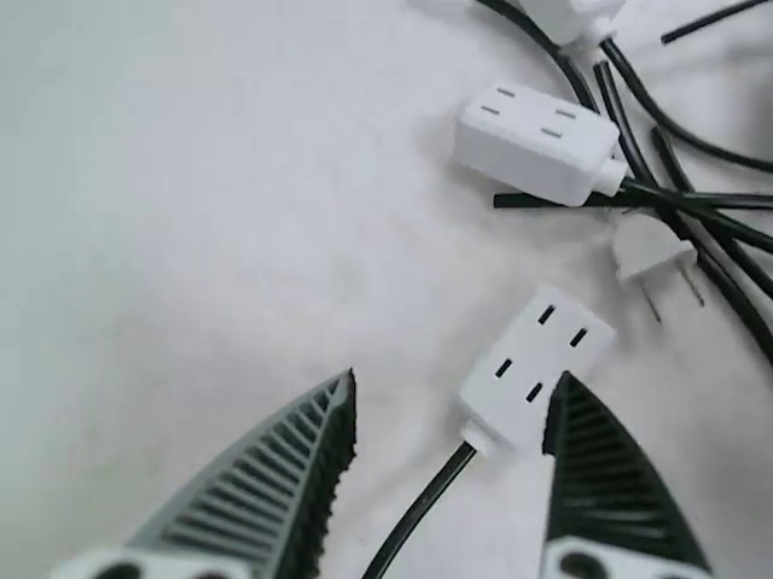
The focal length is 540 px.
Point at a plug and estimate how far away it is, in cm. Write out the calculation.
Location: (540, 144)
Edges: (460, 115), (624, 175)
Apparent span = √((624 − 460)² + (175 − 115)²) = 175 px
Actual span ≈ 5.8 cm
Depth = focal length × actual span ÷ apparent span = 540 × 5.8 ÷ 175 = 17.9 cm
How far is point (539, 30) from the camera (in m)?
0.211
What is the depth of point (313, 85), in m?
0.236
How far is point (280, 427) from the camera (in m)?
0.106
